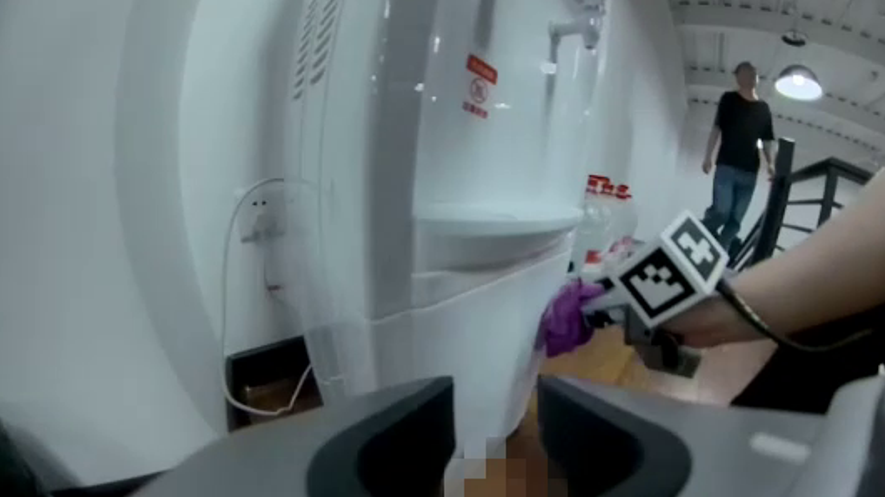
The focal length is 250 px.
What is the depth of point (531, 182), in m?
0.260
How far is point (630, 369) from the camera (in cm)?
63.0
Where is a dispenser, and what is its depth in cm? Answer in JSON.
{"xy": [436, 130], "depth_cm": 15.6}
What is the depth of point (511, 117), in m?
0.206
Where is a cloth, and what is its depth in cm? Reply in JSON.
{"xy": [565, 319], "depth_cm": 30.7}
